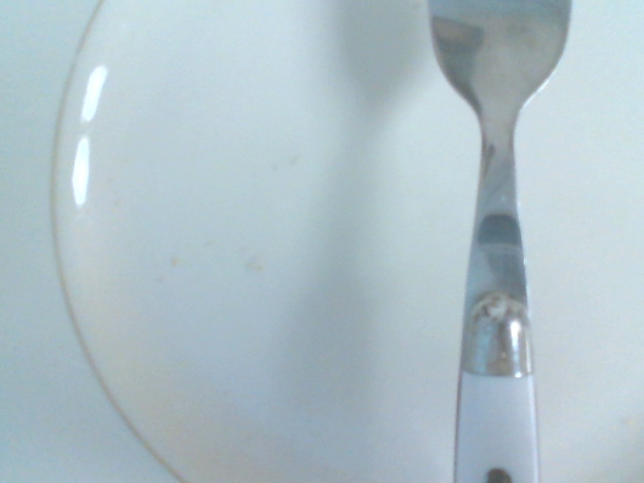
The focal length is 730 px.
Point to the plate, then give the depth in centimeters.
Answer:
[258, 236], 18.4 centimeters

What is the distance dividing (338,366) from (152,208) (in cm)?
6.1

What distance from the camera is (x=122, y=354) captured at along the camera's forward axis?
183 mm

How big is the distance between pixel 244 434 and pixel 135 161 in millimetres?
73

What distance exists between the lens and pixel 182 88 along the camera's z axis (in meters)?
0.184

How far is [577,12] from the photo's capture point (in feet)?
0.578

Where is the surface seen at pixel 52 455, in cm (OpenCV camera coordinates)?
(-6.3, 5.0, 17.9)

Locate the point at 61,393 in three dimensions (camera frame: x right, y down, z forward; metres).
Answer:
(-0.062, 0.036, 0.180)

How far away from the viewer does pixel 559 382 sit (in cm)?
18.0

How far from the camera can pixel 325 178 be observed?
0.182 meters

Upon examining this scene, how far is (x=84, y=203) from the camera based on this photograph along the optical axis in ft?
0.608

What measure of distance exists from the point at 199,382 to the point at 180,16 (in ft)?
0.298

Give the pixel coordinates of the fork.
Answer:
(497, 248)

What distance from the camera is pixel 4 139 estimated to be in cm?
17.9

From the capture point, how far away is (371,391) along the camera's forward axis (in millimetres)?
183

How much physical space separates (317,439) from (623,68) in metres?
0.117
